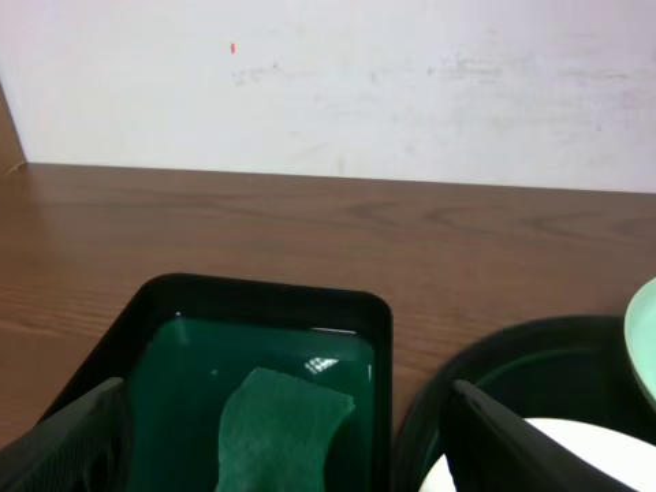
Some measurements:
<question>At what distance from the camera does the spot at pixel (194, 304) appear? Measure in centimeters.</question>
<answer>approximately 35.5 centimeters</answer>
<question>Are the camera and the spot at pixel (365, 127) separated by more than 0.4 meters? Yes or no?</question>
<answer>yes</answer>
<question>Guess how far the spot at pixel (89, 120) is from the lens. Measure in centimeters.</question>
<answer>approximately 59.0 centimeters</answer>
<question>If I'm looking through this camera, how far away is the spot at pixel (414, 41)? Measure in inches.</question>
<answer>approximately 19.9 inches</answer>
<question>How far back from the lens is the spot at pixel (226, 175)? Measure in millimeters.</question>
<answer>approximately 616 millimeters</answer>
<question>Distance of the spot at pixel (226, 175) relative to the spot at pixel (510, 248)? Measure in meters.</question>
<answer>approximately 0.374 meters</answer>
